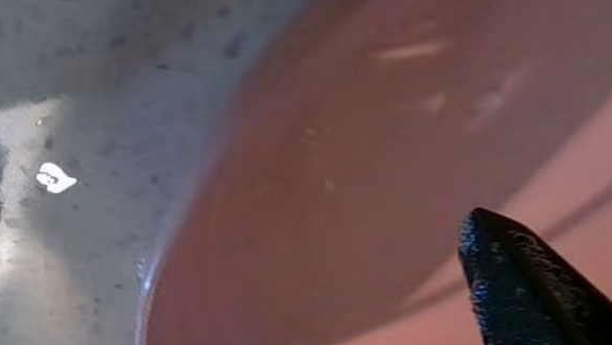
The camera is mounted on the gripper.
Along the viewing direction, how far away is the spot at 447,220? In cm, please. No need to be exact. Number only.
19

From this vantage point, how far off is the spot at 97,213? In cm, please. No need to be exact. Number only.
14

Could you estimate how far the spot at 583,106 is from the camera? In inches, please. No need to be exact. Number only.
7

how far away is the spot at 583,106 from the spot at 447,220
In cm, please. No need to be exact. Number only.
4

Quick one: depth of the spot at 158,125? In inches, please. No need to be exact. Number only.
5

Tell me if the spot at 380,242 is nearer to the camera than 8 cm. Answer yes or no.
no

